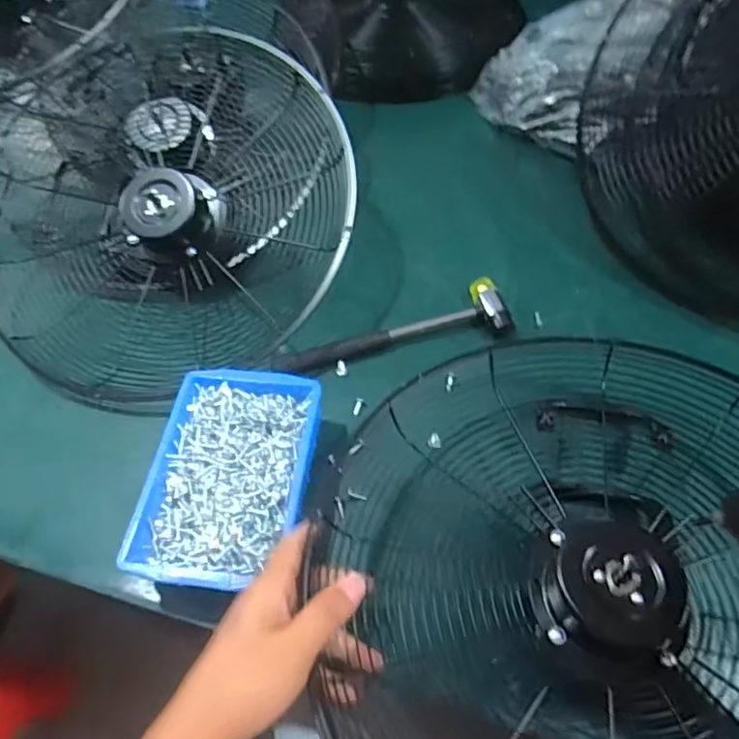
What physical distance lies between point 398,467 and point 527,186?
476 mm

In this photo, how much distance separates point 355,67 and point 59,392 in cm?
69.4

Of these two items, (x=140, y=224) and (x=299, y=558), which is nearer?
(x=299, y=558)

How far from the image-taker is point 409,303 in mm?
677

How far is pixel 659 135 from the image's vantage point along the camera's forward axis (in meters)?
0.709

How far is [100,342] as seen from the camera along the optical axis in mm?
654

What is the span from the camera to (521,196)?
0.783 metres

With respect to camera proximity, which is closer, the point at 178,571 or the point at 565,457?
the point at 178,571

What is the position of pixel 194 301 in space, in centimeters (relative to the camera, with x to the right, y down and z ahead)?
(-20.3, -7.9, 66.1)

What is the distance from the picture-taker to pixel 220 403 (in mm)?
550

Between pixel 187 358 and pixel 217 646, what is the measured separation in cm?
36.6

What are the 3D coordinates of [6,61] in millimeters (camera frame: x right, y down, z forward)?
(-515, -436, 805)

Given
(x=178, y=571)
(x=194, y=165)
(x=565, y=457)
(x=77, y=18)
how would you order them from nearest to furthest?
(x=178, y=571), (x=565, y=457), (x=194, y=165), (x=77, y=18)

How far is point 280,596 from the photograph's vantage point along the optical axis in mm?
367

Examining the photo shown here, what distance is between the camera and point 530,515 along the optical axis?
468 millimetres

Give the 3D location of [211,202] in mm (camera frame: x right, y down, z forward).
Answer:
(-187, -198, 673)

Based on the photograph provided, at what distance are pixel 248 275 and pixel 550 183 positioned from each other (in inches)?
17.30

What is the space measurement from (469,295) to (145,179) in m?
0.394

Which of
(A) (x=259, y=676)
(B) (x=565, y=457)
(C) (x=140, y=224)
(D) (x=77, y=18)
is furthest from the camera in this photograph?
(D) (x=77, y=18)

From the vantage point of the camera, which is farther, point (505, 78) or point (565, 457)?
point (505, 78)

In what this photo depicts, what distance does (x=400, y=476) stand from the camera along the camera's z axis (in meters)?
0.539

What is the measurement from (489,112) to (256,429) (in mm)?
660

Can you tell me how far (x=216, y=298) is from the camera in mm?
665
